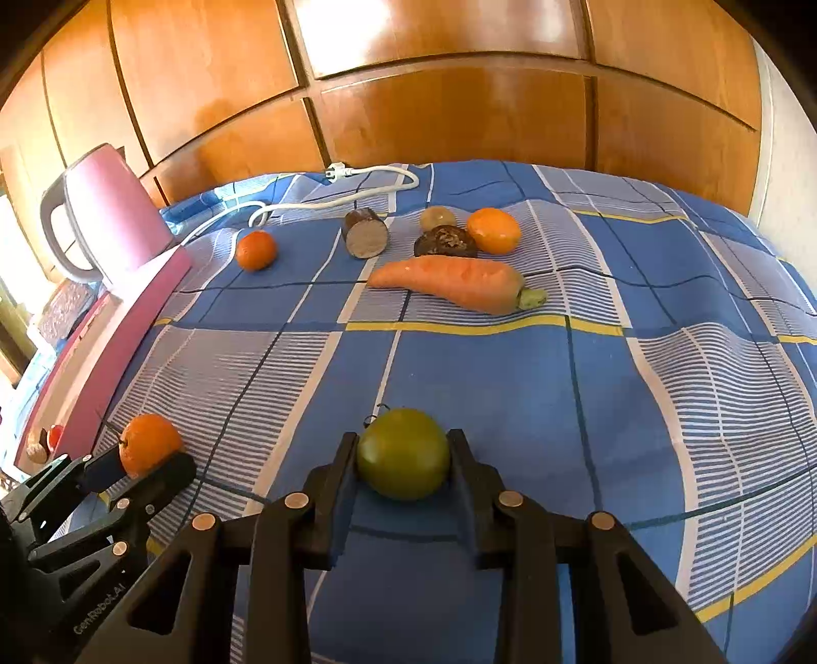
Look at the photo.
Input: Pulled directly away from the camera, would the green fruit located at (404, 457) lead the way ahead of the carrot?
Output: No
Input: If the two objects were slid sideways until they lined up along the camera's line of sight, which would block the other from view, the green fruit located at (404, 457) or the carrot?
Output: The green fruit
